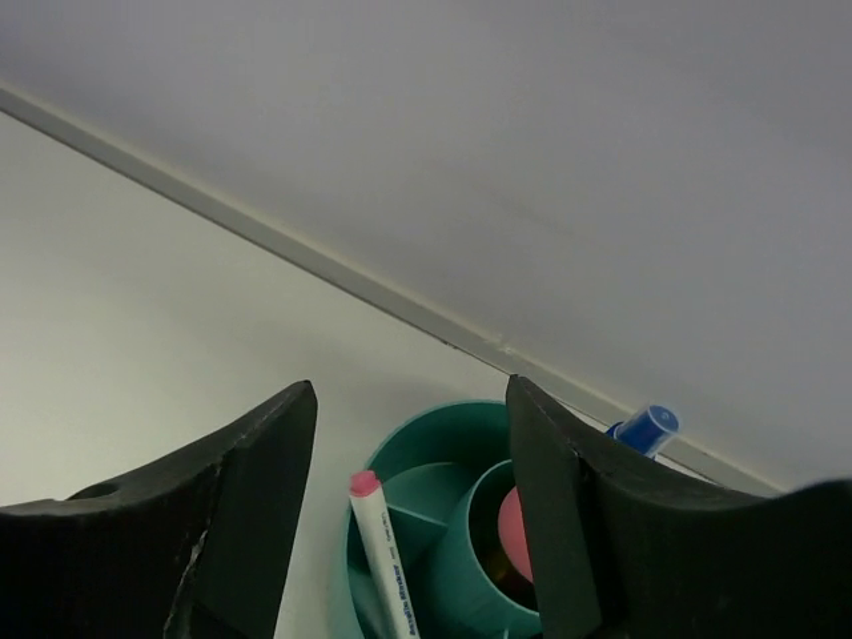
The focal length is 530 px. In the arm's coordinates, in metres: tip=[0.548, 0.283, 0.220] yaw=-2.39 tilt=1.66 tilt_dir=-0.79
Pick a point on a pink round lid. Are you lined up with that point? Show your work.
Pink round lid: at (510, 519)
Spot straight below the gripper: (361, 519)
Error right in the image ≈ 0.051 m
Error up in the image ≈ -0.007 m
Image right, in the arm's axes = (cos(yaw), sin(yaw)) = (cos(-2.39), sin(-2.39)) = (-0.731, -0.683)
Image up, in the arm's axes = (-sin(yaw), cos(yaw)) = (0.683, -0.731)
Move = error right × image right + error up × image up = 0.051 × (-0.731, -0.683) + (-0.007) × (0.683, -0.731) = (-0.042, -0.030) m
New position = tip + move = (0.548, 0.283) + (-0.042, -0.030) = (0.506, 0.253) m
Distance to move = √((-0.042)² + (-0.030)²) = 0.052 m
Lined up (within 0.02 m)? 0.052 ≥ 0.02, so no
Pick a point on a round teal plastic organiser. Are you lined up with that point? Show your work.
Round teal plastic organiser: at (430, 465)
Spot straight below the gripper: (361, 519)
Error right in the image ≈ 0.043 m
Error up in the image ≈ 0.062 m
Image right, in the arm's axes = (cos(yaw), sin(yaw)) = (cos(-2.39), sin(-2.39)) = (-0.731, -0.683)
Image up, in the arm's axes = (-sin(yaw), cos(yaw)) = (0.683, -0.731)
Move = error right × image right + error up × image up = 0.043 × (-0.731, -0.683) + 0.062 × (0.683, -0.731) = (0.011, -0.075) m
New position = tip + move = (0.548, 0.283) + (0.011, -0.075) = (0.559, 0.208) m
Distance to move = √(0.011² + (-0.075)²) = 0.076 m
Lined up (within 0.02 m)? 0.076 ≥ 0.02, so no
